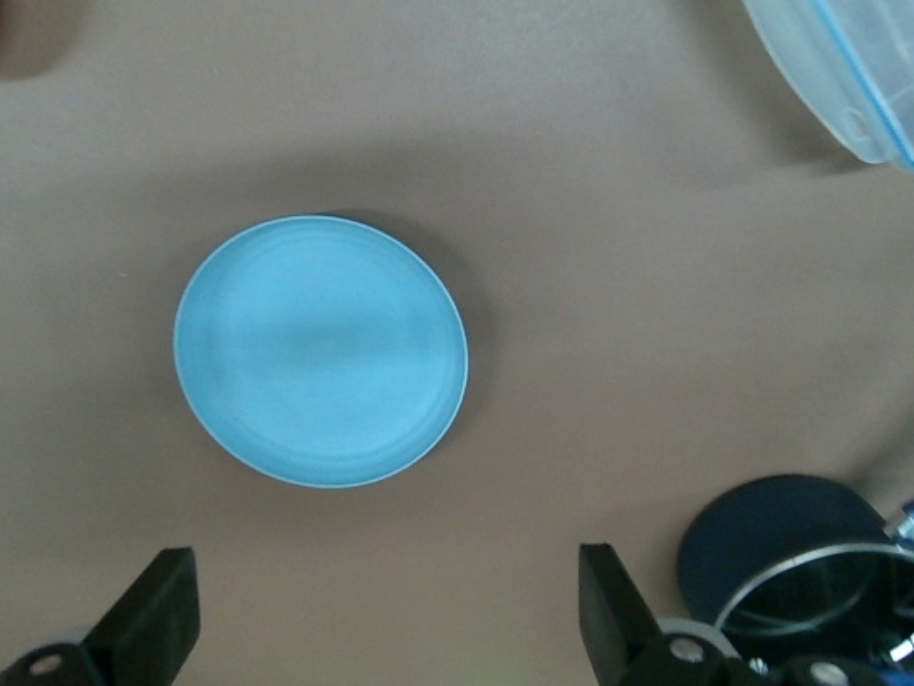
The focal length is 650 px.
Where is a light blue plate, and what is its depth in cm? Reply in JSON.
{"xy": [322, 341], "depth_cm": 45.3}
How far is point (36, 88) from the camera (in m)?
0.404
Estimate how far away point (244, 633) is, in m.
0.550
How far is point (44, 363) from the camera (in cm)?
47.0
